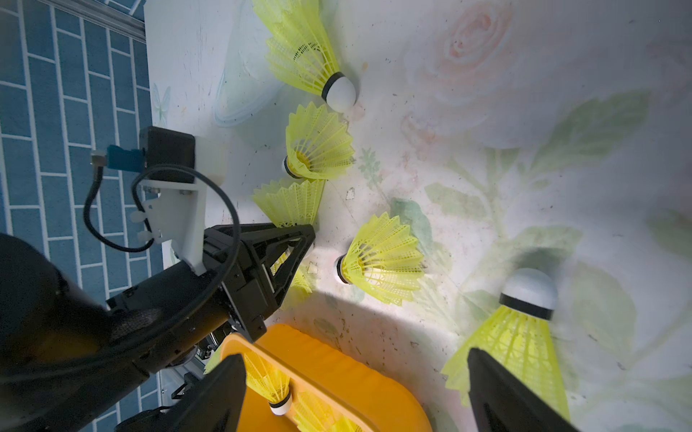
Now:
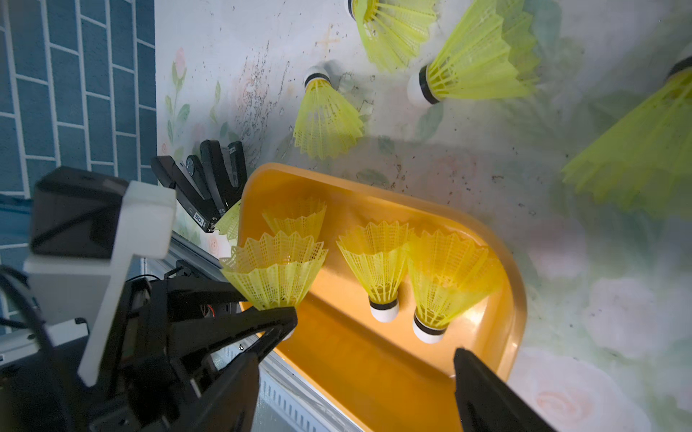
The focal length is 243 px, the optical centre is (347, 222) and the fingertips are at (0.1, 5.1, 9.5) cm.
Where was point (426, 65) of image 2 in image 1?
[348, 244]
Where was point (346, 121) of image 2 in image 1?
[299, 275]
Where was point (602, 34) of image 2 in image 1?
[459, 244]
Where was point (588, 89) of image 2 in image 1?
[460, 284]
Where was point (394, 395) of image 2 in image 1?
out of view
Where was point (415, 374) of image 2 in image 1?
out of view
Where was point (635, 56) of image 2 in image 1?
[484, 265]
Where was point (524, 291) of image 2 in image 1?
out of view
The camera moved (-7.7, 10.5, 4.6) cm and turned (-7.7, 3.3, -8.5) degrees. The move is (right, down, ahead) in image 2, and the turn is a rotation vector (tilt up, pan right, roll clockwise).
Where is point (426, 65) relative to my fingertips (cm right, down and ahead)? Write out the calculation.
Same point in image 1: (348, 244)
Lens distortion: small, but non-square pixels can throw off triangulation
Depth by eye ≈ 17.4 cm
Right of the camera ≈ 5.6 cm
Down from the camera ≈ -10.5 cm
From the fingertips = (right, down, depth) - fingertips = (5.6, -10.5, 17.4) - (0.1, 5.1, 9.5) = (5.5, -15.6, 7.9) cm
Is that point where the fingertips would close? no
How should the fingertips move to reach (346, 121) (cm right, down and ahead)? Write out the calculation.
Same point in image 1: (299, 275)
Lens distortion: small, but non-square pixels can throw off triangulation
Depth by eye ≈ 22.6 cm
Right of the camera ≈ -0.1 cm
Down from the camera ≈ -8.8 cm
From the fingertips = (right, down, depth) - fingertips = (-0.1, -8.8, 22.6) - (0.1, 5.1, 9.5) = (-0.2, -13.9, 13.1) cm
Is that point where the fingertips would close? no
